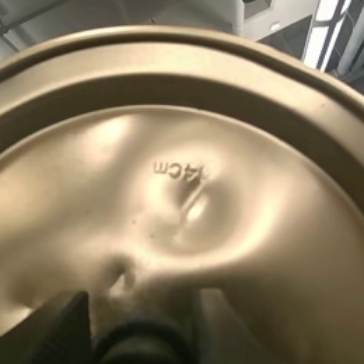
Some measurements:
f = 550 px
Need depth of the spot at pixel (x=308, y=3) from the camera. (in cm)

Maybe 287.9 cm.

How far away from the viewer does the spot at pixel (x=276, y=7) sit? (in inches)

I'd estimate 108.5 in.

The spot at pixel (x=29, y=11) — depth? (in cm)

Close to 168.6 cm.

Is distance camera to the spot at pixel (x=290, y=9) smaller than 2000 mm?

no

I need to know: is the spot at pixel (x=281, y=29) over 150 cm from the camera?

yes

